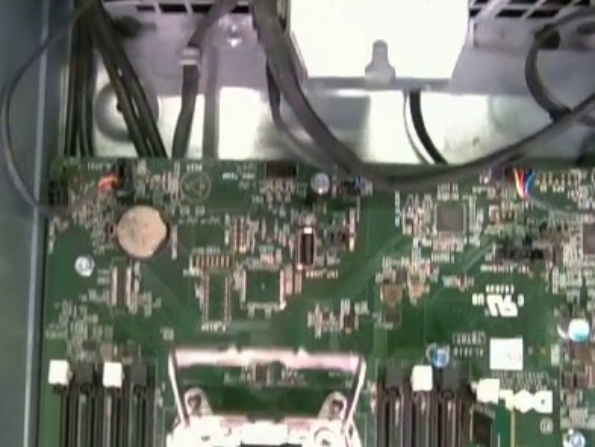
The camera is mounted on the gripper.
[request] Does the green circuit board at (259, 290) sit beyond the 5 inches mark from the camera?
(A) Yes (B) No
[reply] A
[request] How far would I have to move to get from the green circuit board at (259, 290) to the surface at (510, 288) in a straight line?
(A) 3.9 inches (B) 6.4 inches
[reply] A
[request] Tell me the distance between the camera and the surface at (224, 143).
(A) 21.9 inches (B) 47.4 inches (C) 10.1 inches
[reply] C
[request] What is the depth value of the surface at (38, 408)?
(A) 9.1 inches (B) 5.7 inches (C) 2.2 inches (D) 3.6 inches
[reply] A
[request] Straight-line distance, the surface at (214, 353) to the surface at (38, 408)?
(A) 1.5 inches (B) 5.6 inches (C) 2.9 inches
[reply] C
